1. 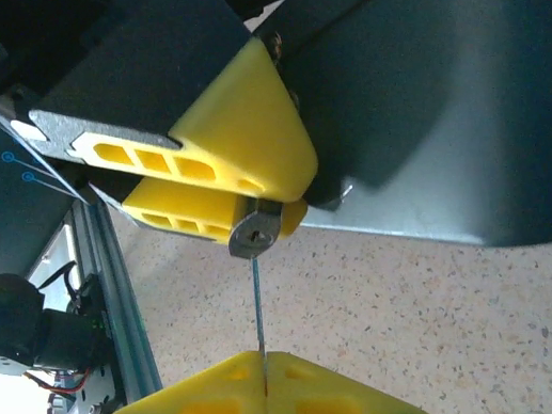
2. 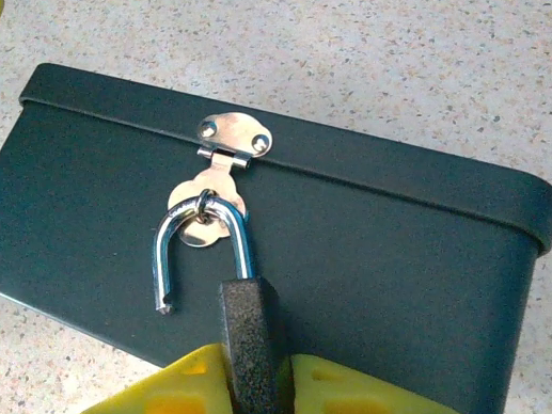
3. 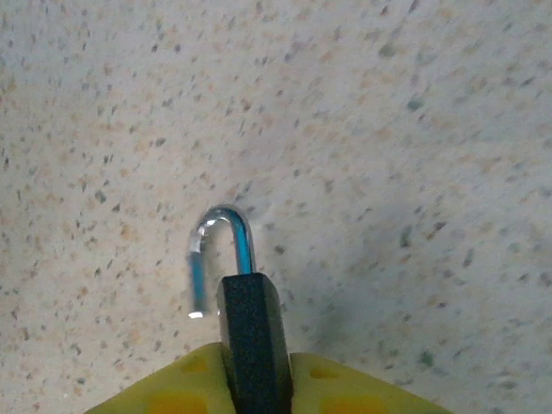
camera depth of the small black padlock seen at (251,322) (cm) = 8.0
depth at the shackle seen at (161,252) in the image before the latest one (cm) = 10.9
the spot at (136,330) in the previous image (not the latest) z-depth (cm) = 10.7
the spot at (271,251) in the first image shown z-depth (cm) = 35.0
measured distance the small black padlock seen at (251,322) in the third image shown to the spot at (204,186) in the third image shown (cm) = 6.0
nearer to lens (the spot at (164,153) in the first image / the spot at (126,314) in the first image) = spot at (164,153) in the first image
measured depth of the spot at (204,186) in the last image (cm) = 12.9
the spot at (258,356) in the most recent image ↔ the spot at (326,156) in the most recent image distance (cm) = 6.3
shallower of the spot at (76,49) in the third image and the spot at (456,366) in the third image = spot at (456,366) in the third image
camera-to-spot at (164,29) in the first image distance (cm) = 11.1
